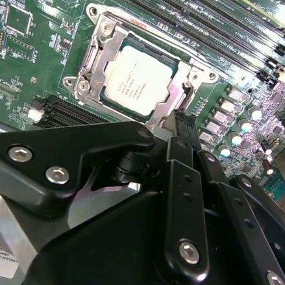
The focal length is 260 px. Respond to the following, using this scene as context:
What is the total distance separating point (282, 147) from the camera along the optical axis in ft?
0.697

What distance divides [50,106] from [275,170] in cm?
20.0

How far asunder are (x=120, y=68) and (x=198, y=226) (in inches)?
5.48

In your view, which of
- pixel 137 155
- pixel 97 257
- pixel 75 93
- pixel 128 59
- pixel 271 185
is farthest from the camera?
pixel 271 185

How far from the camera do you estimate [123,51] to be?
0.581ft

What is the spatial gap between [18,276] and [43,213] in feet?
0.328

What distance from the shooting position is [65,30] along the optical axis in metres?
0.182

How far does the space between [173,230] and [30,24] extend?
0.178m

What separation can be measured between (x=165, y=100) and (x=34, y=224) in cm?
14.2

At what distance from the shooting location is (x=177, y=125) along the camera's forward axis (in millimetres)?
146

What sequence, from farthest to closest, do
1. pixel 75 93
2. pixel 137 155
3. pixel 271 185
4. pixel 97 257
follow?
pixel 271 185
pixel 75 93
pixel 137 155
pixel 97 257

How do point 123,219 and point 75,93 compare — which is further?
point 75,93

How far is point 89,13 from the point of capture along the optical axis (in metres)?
0.174

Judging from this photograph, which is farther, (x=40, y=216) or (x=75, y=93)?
(x=75, y=93)

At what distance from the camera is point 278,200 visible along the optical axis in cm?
22.8

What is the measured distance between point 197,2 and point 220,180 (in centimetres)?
11.8

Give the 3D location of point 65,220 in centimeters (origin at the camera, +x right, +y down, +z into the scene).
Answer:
(-2.1, 2.2, 7.2)

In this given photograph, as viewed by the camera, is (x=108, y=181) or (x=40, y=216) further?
(x=108, y=181)

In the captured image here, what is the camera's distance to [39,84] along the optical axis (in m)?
0.206

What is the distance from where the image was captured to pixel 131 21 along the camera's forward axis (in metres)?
0.172

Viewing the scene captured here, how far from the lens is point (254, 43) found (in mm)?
170

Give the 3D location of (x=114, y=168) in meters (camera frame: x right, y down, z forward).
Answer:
(-0.012, 0.011, 0.109)

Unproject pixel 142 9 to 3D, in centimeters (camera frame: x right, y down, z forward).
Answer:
(0.0, -8.7, 16.7)
